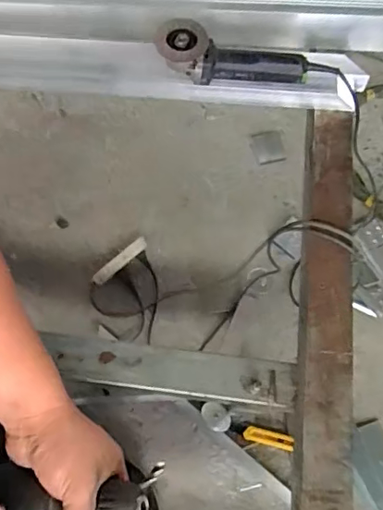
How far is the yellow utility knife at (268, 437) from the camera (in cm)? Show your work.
Edge pixels: (242, 432), (293, 445)
Real size across the line of sight ~ 12.3 cm
Size in the image = sqrt((293 - 242)**2 + (445 - 432)**2) = 53 px
Focal length ~ 530 px
Depth = focal length * real size / size in the image = 530 * 12.3 / 53 = 123.0 cm
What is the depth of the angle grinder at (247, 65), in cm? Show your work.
Edge pixels: (169, 22), (339, 73)
Real size across the line of sight ~ 34.3 cm
Size in the image = sqrt((339 - 169)**2 + (73 - 22)**2) = 177 px
Depth = focal length * real size / size in the image = 530 * 34.3 / 177 = 102.7 cm
